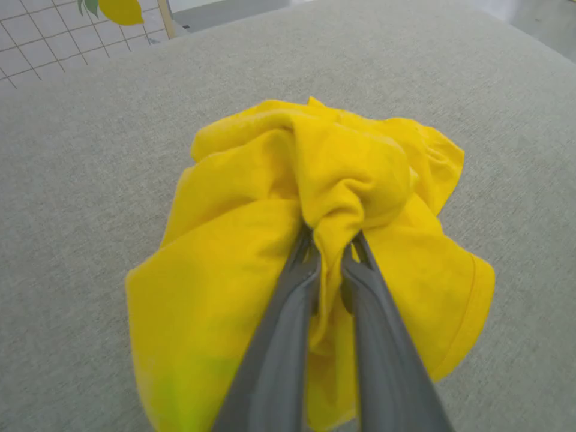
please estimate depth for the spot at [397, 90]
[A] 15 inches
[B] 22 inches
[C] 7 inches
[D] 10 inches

D

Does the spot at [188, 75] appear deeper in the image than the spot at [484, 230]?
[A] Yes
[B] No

A

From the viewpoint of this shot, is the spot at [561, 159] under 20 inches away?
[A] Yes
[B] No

A

